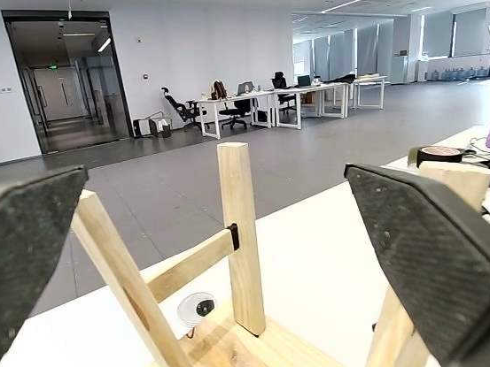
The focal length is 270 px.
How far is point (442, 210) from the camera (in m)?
0.056
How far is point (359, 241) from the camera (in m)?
0.505
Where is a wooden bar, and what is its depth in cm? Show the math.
Pixel: (237, 194)
Opposite edges: (232, 142), (251, 331)
Span in the image = √((251 - 232)² + (331 - 142)²) = 190 px
Actual span ≈ 21.6 cm
Distance = focal length × actual span / span in the image = 270 × 21.6 / 190 = 30.7 cm
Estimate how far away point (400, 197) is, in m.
0.068
